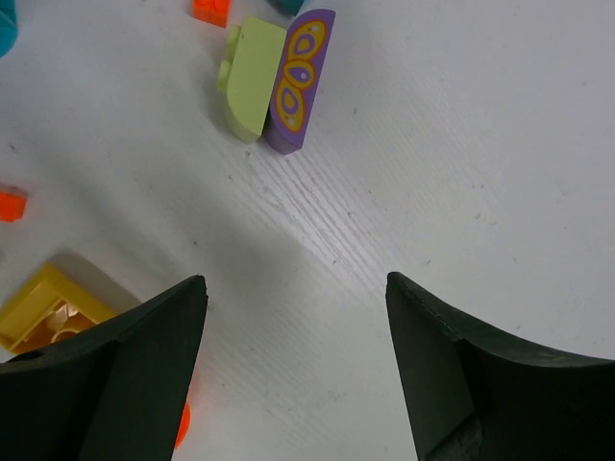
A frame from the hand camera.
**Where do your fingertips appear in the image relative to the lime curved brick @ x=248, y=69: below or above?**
Below.

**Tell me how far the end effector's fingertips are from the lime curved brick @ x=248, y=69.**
3.6 inches.

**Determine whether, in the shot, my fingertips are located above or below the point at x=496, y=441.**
Above.

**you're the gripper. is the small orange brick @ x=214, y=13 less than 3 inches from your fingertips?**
No.

